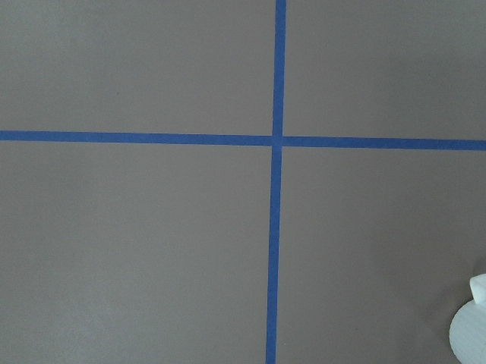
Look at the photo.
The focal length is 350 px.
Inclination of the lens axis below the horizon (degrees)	86 degrees
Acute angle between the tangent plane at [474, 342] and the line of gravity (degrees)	3 degrees
